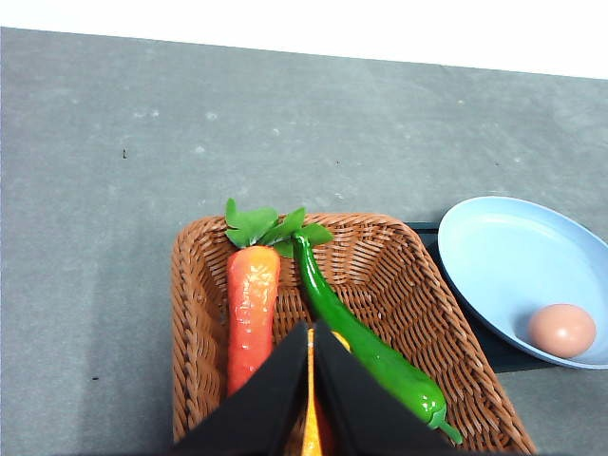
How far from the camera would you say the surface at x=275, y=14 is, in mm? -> Around 672 millimetres
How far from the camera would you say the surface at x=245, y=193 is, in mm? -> Around 458 millimetres
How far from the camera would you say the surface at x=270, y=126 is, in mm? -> Around 560 millimetres
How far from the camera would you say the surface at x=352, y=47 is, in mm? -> Around 740 millimetres
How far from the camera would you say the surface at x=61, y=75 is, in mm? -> Around 551 millimetres
